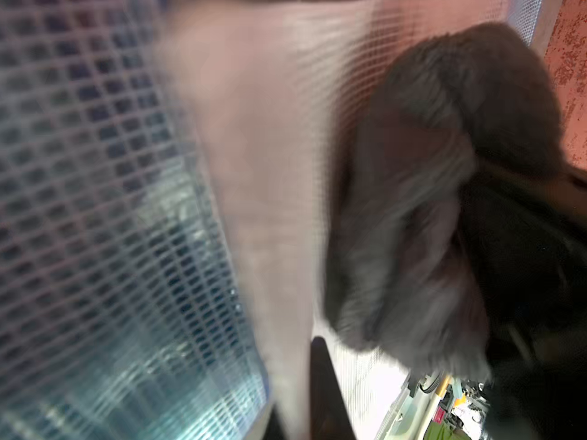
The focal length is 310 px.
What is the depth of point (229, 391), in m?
0.095
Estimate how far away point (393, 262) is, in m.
0.098
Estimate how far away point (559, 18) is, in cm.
48.4
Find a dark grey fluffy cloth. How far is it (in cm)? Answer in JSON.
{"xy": [464, 104], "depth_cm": 9.8}
